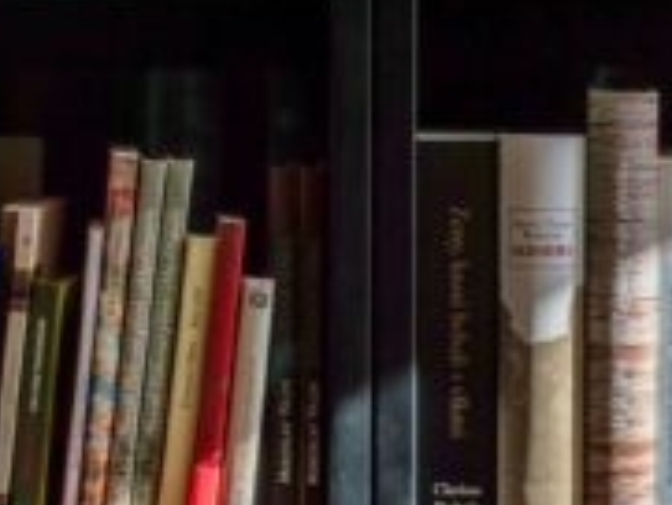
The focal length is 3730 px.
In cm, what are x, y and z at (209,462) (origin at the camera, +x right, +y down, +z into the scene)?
(-8, 13, 228)

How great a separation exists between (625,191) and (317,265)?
20cm

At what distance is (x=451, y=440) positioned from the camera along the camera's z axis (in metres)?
2.30

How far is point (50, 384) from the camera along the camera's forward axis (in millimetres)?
2278

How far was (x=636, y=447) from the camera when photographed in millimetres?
2297

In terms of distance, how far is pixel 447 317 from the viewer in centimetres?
230

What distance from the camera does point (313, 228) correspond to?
232 cm

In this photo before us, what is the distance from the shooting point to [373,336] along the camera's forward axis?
2.28m

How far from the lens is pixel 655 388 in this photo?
2297mm

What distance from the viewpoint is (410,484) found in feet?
7.52

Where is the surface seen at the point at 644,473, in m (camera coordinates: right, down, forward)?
(0.19, 0.14, 2.30)

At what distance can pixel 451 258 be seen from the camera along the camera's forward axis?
2.30 metres

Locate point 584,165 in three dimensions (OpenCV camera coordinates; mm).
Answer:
(152, -53, 2286)

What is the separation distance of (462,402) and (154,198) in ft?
0.75
